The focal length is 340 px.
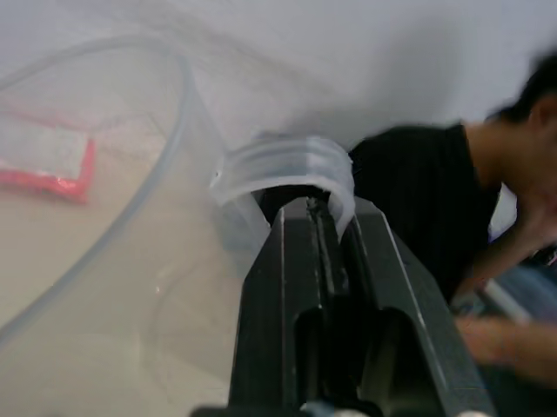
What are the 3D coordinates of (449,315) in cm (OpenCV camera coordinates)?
(3.1, 2.0, 6.1)

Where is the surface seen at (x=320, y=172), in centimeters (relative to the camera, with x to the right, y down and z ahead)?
(1.0, -0.8, 7.8)

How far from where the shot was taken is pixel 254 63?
554 millimetres

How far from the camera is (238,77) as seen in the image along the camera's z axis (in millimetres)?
547

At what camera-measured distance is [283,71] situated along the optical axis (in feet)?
1.927

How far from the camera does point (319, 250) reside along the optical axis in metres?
0.067

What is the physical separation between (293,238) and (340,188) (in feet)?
0.059

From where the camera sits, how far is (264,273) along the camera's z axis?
63mm

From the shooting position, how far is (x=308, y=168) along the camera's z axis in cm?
7.8

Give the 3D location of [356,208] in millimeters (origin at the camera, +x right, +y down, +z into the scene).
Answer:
(17, 1, 75)

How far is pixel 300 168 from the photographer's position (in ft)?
0.256

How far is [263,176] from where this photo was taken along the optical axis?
8.0 centimetres

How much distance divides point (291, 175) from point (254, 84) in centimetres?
53.3

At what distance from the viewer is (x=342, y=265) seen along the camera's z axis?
65mm

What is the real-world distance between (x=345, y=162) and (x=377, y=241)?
28 millimetres
